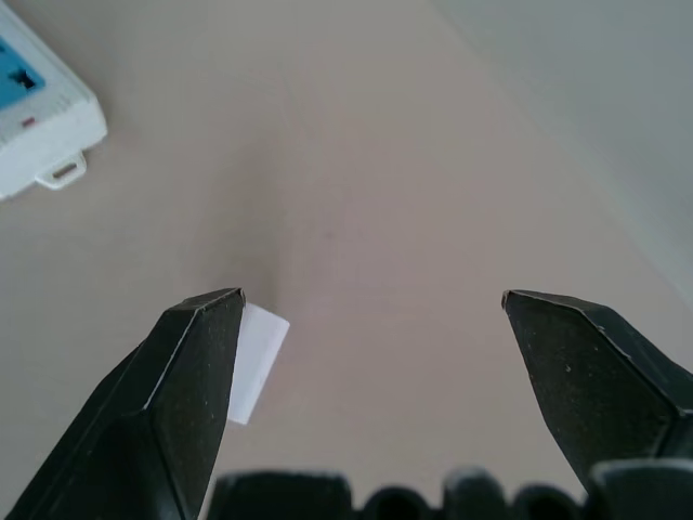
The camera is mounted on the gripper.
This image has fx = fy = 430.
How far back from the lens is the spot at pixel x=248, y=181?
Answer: 8.5 inches
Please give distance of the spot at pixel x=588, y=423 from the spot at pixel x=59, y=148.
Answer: 8.0 inches
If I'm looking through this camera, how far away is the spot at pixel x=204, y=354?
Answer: 3.0 inches
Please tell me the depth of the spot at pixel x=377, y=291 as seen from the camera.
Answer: 8.9 inches
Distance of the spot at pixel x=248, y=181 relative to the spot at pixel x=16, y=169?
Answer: 3.8 inches
